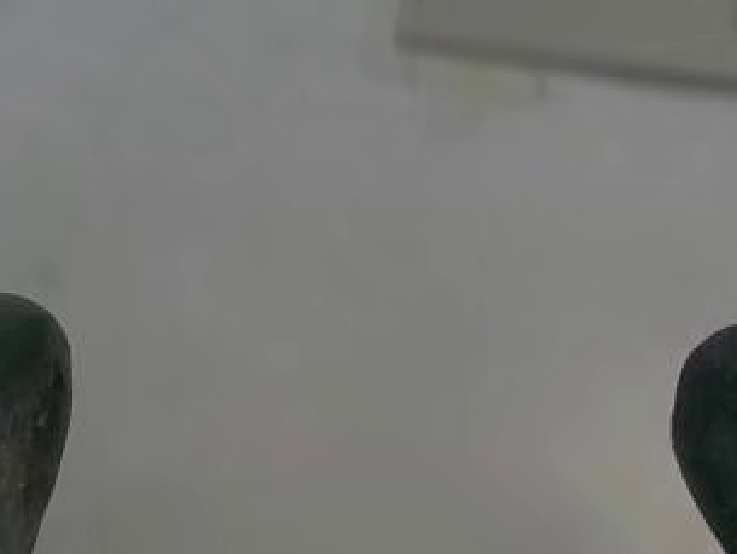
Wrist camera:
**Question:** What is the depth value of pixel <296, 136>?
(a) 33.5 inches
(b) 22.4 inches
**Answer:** (b)

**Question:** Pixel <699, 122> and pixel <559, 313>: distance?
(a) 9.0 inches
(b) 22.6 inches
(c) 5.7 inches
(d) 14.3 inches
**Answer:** (c)

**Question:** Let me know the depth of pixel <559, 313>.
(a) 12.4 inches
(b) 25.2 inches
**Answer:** (b)

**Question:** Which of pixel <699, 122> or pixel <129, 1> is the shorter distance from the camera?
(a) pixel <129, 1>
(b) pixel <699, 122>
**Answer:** (a)

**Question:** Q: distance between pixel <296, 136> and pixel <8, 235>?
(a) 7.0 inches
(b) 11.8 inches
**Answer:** (a)

